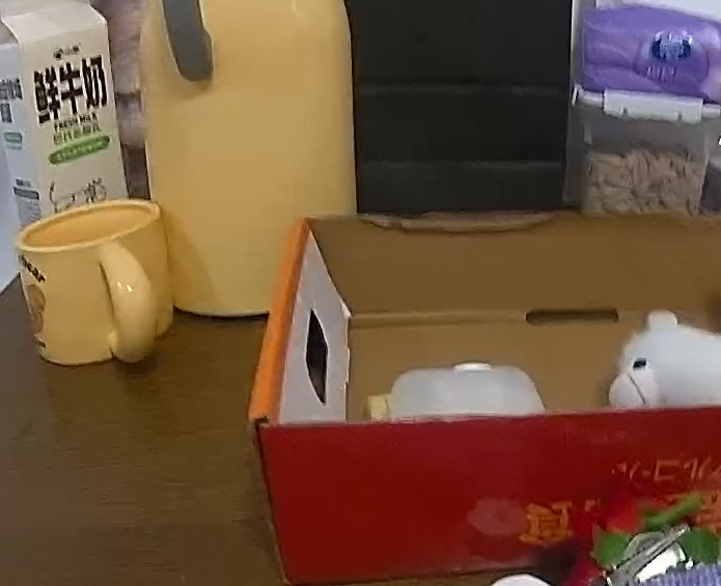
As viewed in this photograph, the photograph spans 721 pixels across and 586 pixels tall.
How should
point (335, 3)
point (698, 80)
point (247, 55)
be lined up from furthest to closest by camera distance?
point (698, 80)
point (335, 3)
point (247, 55)

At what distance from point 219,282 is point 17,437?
0.534 ft

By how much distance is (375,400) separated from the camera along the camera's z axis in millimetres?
365

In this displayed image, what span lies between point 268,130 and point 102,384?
17.7 cm

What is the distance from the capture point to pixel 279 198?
0.48 m

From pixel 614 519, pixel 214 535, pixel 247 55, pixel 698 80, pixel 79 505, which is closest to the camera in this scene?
pixel 614 519

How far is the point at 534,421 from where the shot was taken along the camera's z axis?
23.7 cm

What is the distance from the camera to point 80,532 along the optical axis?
0.31m

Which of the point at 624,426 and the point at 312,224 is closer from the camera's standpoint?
the point at 624,426

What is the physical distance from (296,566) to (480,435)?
85 millimetres

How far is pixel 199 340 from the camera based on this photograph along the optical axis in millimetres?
478

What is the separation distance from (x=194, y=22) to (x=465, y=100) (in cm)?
25.3

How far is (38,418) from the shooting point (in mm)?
404

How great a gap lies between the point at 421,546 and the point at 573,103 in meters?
0.45

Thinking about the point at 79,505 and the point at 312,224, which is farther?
the point at 312,224

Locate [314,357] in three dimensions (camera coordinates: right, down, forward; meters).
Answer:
(-0.021, 0.029, 0.351)

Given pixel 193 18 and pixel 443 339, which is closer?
pixel 193 18

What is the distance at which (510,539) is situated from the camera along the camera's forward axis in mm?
260

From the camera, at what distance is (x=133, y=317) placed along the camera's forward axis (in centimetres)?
41.4

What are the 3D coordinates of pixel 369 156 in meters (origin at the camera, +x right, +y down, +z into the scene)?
(0.005, -0.110, 0.616)

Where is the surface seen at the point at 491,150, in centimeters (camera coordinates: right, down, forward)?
(10.1, -11.5, 60.9)

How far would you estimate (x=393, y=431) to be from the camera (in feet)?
0.79

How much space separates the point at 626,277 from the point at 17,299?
45.2 cm
